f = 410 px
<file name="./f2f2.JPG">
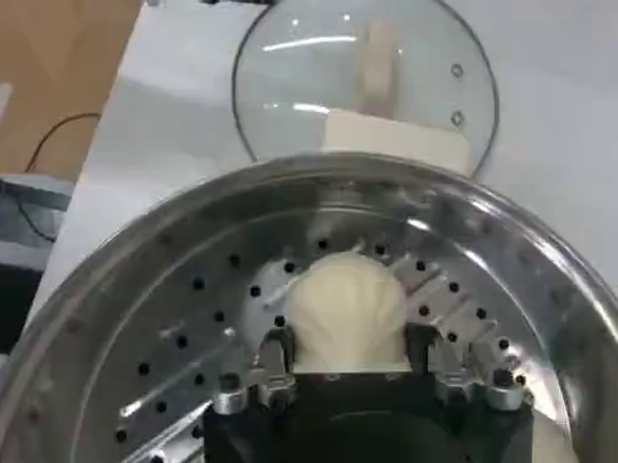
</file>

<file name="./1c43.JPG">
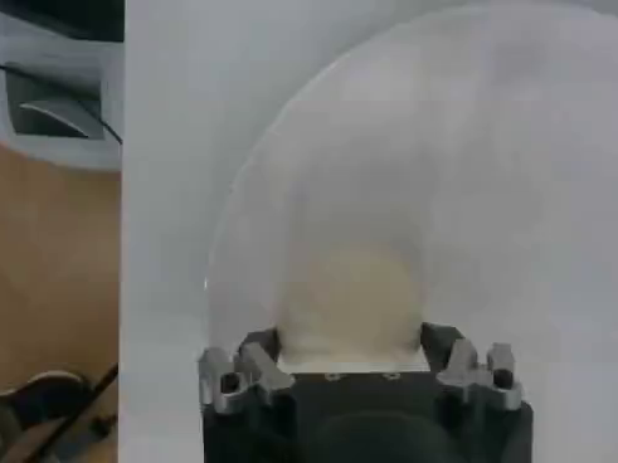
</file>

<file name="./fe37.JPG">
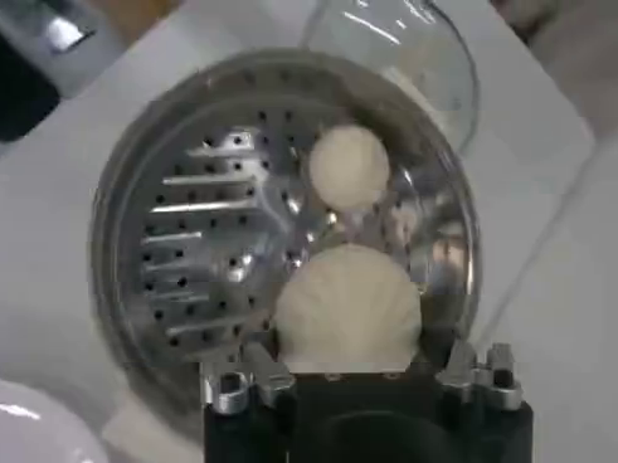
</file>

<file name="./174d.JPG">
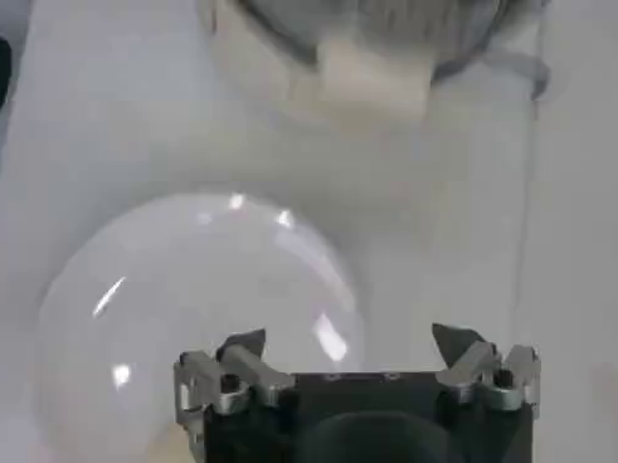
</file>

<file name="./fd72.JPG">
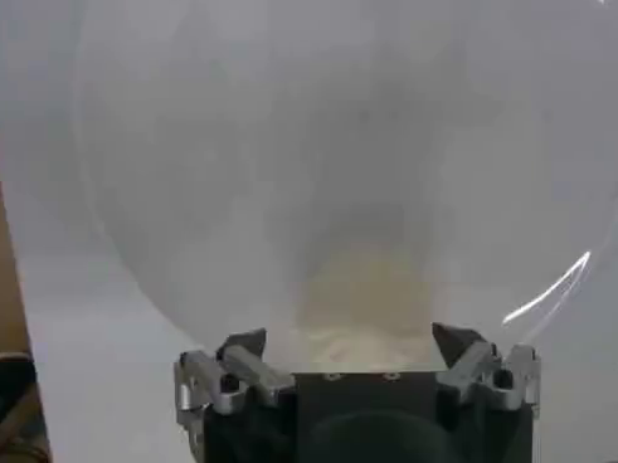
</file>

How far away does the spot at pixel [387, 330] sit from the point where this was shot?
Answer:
26.1 cm
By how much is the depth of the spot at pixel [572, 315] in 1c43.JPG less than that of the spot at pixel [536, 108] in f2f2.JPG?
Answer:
22.0 cm
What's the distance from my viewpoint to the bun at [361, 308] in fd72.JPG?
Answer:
25.9 cm
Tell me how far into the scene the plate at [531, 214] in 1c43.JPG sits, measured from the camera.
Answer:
21.6 cm
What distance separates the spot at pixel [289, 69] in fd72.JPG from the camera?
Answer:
23.4 cm
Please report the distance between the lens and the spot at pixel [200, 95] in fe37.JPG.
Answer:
30.9 cm
